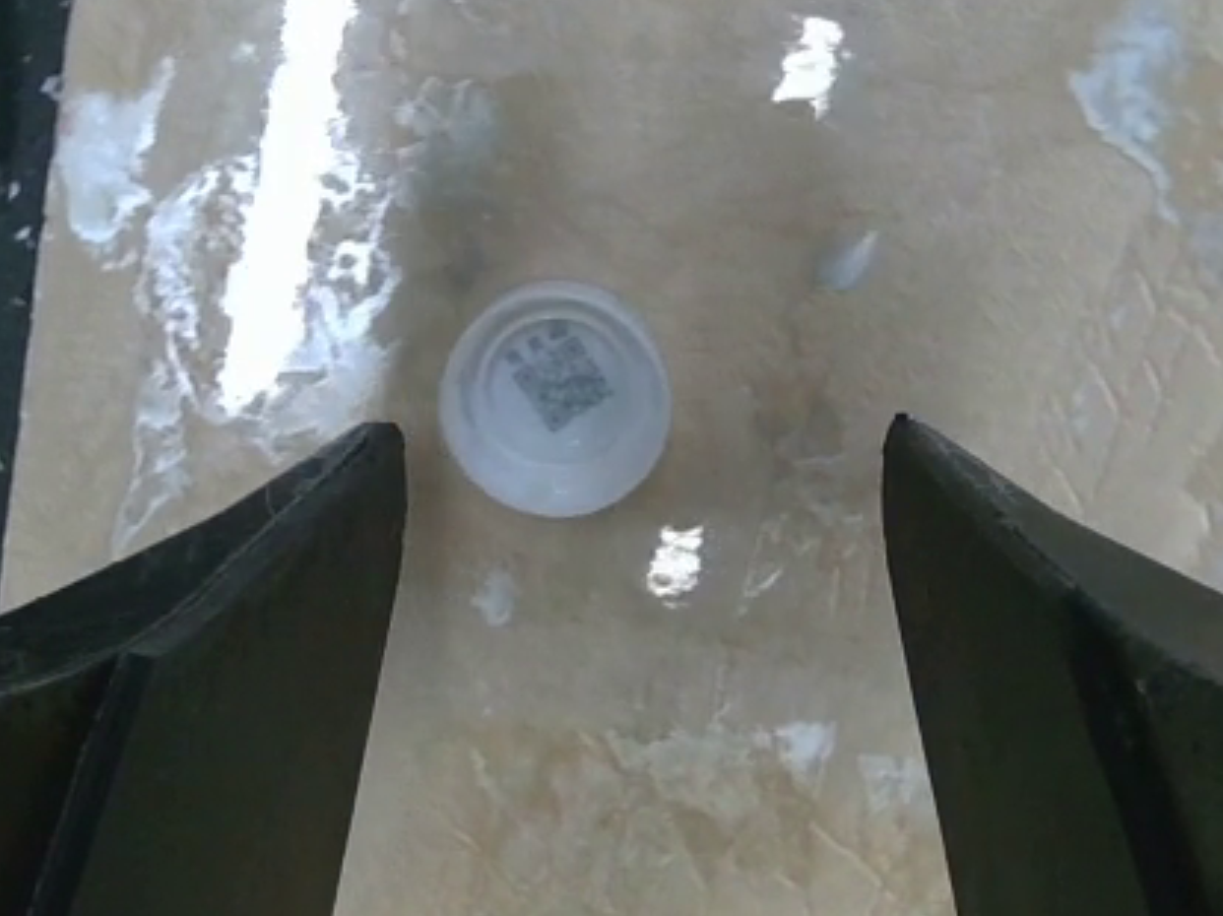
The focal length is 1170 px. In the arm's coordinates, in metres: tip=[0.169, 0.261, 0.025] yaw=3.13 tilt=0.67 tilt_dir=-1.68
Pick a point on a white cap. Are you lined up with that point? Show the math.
White cap: pixel (553, 397)
Spot straight below the gripper: (629, 405)
Error right in the image ≈ -0.011 m
Error up in the image ≈ 0.001 m
Image right, in the arm's axes = (cos(yaw), sin(yaw)) = (cos(3.13), sin(3.13)) = (-1.000, 0.012)
Image up, in the arm's axes = (-sin(yaw), cos(yaw)) = (-0.012, -1.000)
Move = error right * image right + error up * image up = -0.011 * (-1.000, 0.012) + 0.001 * (-0.012, -1.000) = (0.011, -0.001) m
New position = tip + move = (0.169, 0.261) + (0.011, -0.001) = (0.180, 0.260) m
Distance to move = sqrt(0.011^2 + (-0.001)^2) = 0.011 m
Lined up (within 0.02 m)? 0.011 < 0.02, so yes
